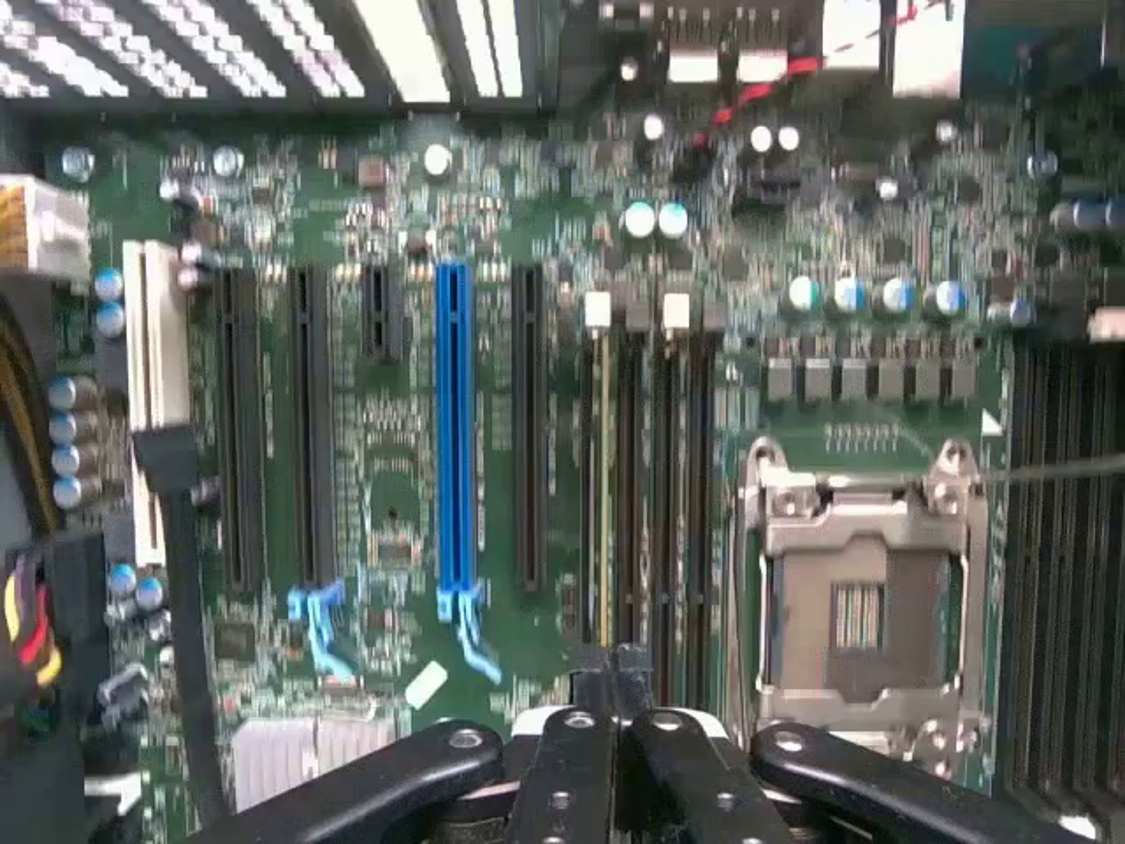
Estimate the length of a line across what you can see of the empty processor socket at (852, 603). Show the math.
Physical size ≈ 6.8 cm
Opposite edges: (760, 603), (987, 603)
Apparent size = 987 - 760 = 227 px
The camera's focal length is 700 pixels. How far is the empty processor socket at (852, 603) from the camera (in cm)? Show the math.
Depth = focal length * physical size / apparent size = 700 * 6.8 / 227 = 21.0 cm
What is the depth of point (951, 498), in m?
0.196
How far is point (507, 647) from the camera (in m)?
0.202
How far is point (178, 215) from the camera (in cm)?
19.2
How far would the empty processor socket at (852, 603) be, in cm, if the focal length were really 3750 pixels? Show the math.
Depth = focal length * physical size / apparent size = 3750 * 6.8 / 227 = 112.3 cm
